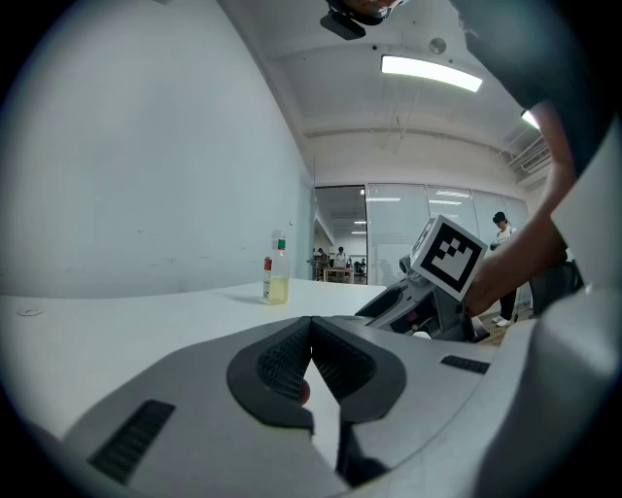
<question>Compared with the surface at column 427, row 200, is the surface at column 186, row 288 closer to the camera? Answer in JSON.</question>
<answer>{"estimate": true}</answer>
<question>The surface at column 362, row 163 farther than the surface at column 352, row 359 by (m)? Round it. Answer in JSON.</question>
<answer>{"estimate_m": 2.1}</answer>
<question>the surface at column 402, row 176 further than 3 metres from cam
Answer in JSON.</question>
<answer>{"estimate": false}</answer>
